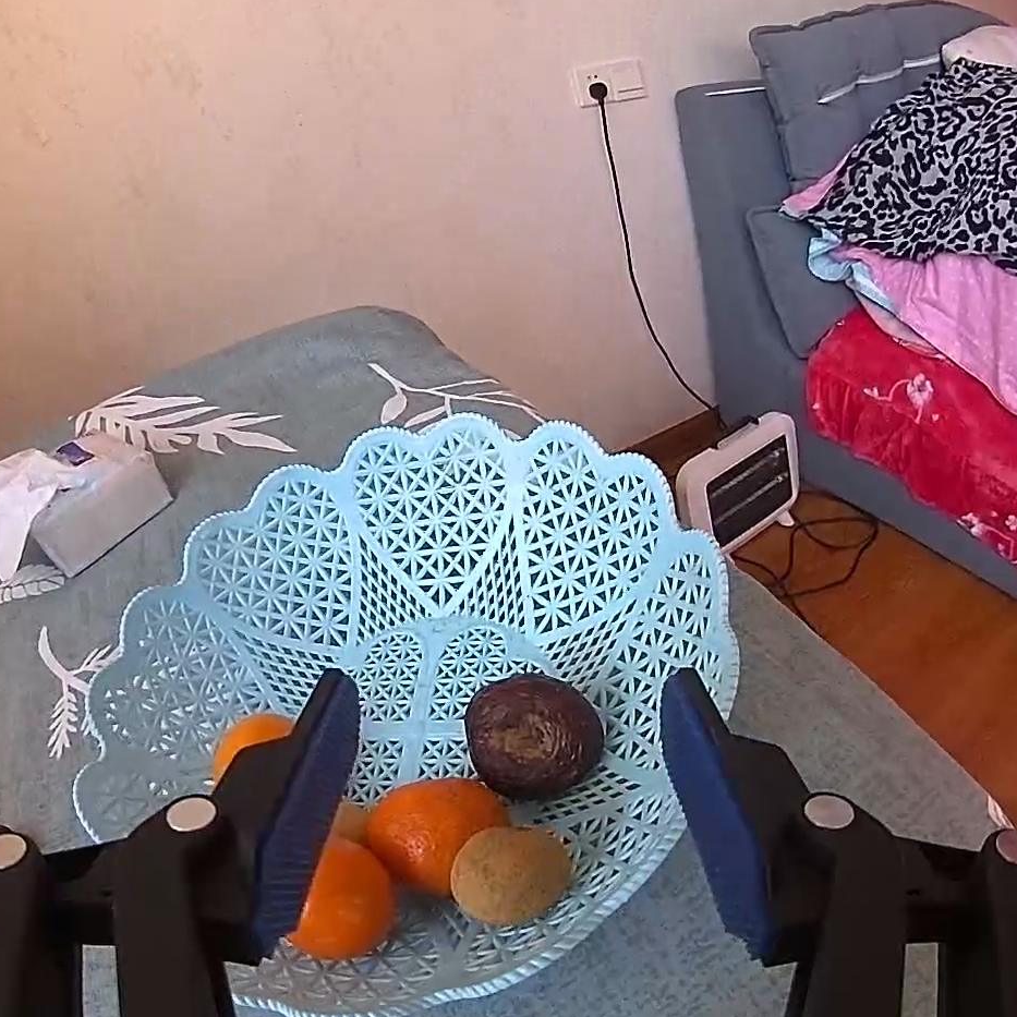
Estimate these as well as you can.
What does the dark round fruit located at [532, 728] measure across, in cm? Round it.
4
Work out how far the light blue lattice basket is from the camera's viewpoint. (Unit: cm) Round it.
27
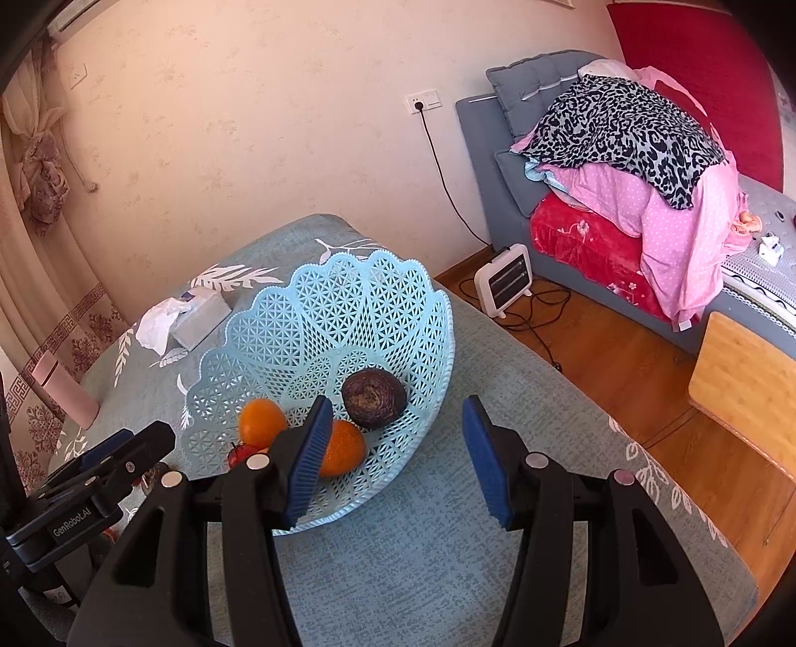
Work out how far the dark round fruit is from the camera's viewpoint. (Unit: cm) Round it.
18
